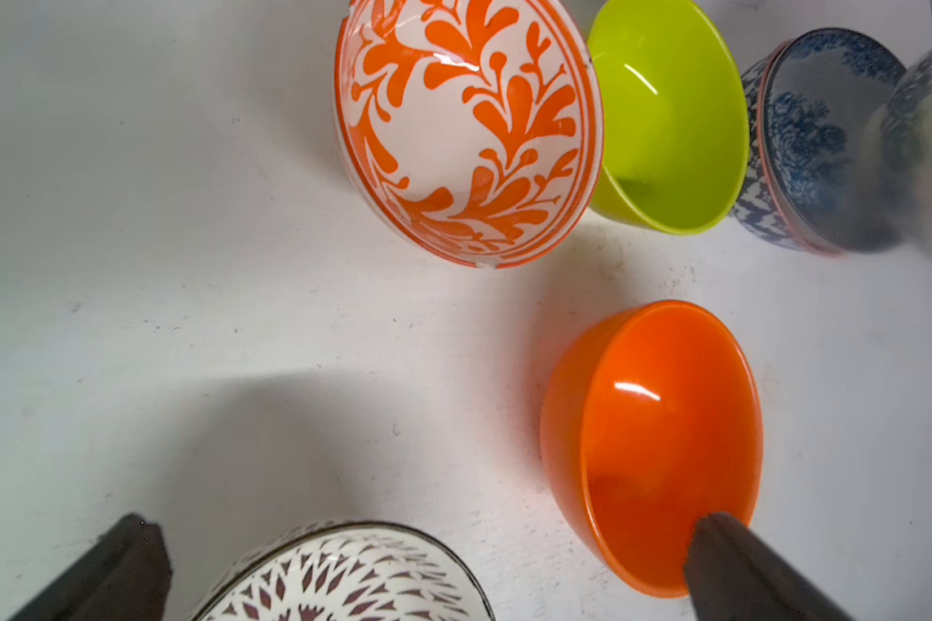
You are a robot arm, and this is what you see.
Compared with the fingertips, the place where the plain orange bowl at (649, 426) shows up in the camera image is higher.
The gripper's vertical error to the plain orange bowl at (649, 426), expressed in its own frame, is 4.6 in down.
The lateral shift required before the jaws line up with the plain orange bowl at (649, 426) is 4.3 in right.
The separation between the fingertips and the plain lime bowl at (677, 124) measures 10.4 in.
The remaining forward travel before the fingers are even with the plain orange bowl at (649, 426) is 5.6 in.
